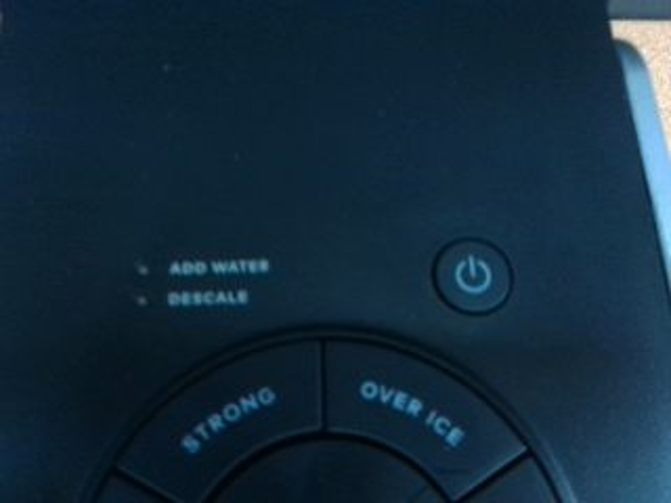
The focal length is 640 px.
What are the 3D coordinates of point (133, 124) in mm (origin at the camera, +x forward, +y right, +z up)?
(104, -34, 20)

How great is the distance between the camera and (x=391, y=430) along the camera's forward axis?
89 mm

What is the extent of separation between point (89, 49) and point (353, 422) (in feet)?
0.247

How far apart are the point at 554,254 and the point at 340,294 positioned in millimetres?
34

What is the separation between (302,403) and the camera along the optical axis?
0.295 ft

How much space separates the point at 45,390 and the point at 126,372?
1.1 cm

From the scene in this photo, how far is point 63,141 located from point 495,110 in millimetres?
71

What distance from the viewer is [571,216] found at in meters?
0.103

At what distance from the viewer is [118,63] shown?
0.355ft

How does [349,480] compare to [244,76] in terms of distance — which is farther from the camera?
[244,76]

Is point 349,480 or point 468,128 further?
point 468,128

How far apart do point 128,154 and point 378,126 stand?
4.0 cm

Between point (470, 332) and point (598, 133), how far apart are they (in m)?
0.042

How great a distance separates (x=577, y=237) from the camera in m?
0.102

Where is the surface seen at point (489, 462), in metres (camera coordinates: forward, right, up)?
(0.089, 0.020, -0.029)

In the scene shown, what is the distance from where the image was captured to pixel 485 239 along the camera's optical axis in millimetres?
101

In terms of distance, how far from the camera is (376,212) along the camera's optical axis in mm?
101

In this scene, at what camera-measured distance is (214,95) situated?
0.351 ft

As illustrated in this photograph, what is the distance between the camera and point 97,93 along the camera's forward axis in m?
0.106

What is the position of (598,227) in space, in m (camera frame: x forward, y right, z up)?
(0.103, 0.040, 0.004)
